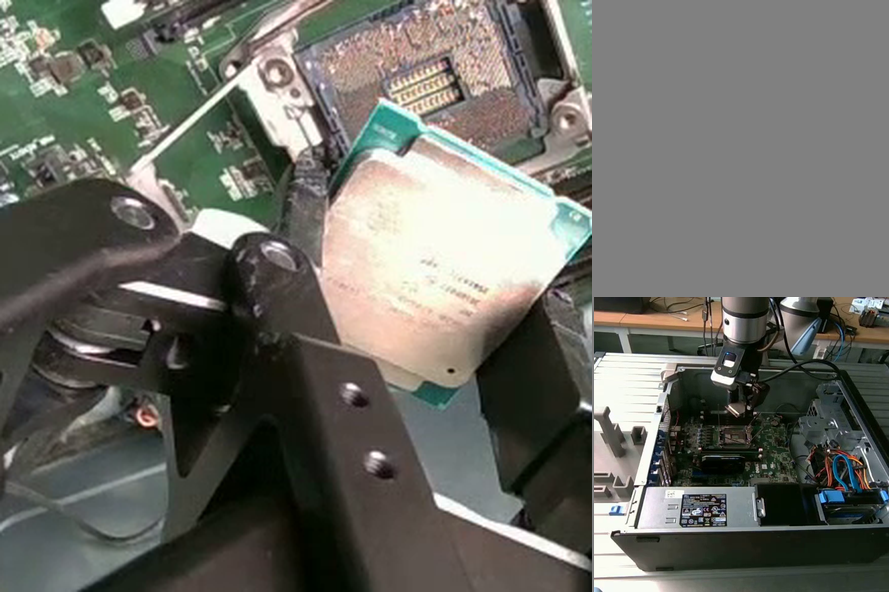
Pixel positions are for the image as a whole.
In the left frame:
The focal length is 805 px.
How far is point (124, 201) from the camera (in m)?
0.107
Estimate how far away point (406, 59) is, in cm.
22.6
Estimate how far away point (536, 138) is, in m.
0.240
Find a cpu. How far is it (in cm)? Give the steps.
Location: (441, 256)
Edges: (326, 204), (523, 313)
Size in pixels = sqrt((523 - 326)**2 + (313 - 204)**2) = 225 px
Real size ~ 4.1 cm
Distance = focal length * real size / size in pixels = 805 * 4.1 / 225 = 14.7 cm
